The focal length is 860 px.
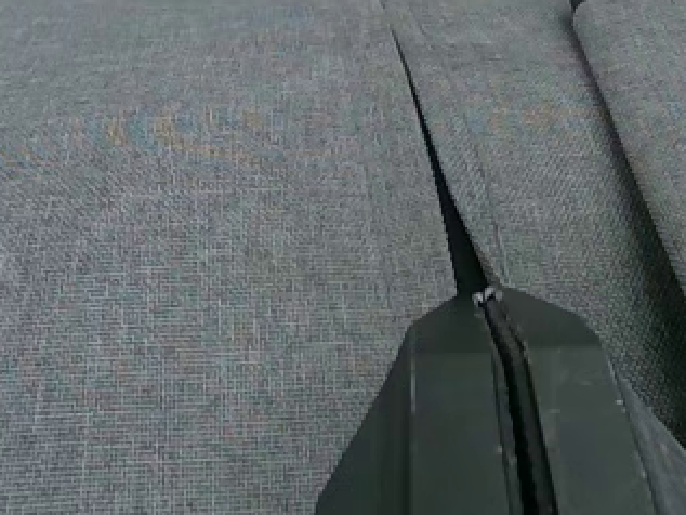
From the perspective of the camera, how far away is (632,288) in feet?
0.36

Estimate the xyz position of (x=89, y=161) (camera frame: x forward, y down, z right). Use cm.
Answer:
(13.8, -1.5, -4.0)

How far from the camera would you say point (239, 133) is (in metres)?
0.14

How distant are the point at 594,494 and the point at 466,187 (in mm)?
71

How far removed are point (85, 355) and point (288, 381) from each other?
0.03m

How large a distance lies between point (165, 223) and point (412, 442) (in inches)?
2.72

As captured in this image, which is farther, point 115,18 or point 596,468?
point 115,18

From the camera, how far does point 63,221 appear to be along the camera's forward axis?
0.13 meters

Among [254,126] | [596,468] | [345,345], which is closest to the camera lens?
[596,468]

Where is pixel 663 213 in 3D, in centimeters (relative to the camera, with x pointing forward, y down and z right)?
(10.9, -0.6, 4.2)

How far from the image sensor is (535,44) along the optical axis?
16.8 cm

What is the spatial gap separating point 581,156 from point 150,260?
0.220ft

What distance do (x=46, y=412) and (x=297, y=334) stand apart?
0.03 m

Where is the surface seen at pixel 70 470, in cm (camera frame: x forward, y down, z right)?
(9.4, 2.3, -2.9)

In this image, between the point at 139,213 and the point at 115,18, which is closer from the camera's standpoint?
the point at 139,213

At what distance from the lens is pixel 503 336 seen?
0.08 meters

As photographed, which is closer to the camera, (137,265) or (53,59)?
(137,265)

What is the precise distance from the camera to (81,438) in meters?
0.10

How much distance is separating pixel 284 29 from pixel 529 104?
60 millimetres

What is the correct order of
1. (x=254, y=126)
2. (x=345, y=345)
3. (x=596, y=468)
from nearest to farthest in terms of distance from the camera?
(x=596, y=468) < (x=345, y=345) < (x=254, y=126)

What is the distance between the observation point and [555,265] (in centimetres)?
11.4

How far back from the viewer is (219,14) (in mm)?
189

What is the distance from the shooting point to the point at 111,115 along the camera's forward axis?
0.15m
